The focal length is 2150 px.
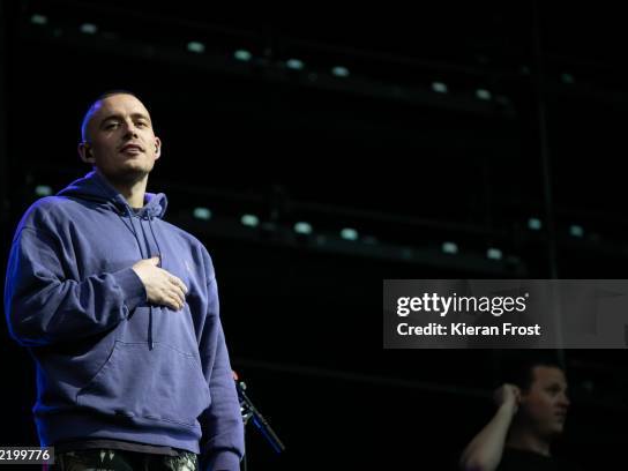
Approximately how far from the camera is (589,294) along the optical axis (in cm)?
1257

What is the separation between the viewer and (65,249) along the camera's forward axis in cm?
426

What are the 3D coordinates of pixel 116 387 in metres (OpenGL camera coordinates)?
(-0.37, -0.28, -3.98)

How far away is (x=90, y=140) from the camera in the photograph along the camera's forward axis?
4755mm

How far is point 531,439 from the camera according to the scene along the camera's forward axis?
8.12 meters

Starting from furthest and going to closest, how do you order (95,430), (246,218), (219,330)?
(246,218) > (219,330) > (95,430)

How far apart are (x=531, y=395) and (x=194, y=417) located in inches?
175

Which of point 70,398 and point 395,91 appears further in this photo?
point 395,91

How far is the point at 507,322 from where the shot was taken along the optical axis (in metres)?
11.9

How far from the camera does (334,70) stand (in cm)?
1308

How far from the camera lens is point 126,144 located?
465cm

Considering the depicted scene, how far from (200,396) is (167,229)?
25.1 inches

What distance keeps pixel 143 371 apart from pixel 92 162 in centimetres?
83

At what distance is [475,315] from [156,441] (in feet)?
25.1

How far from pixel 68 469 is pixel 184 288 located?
0.58 meters

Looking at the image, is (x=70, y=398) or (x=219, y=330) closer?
(x=70, y=398)

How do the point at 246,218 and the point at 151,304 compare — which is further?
the point at 246,218

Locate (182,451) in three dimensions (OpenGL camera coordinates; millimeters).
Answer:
(-250, -412, -4098)

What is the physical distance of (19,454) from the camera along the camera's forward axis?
452 cm

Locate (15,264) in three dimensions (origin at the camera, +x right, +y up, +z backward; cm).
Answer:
(-58, -6, -420)

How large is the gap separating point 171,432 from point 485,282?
8.71 metres

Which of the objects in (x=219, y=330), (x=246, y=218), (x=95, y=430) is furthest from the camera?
(x=246, y=218)

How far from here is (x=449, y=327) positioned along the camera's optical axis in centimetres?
1204
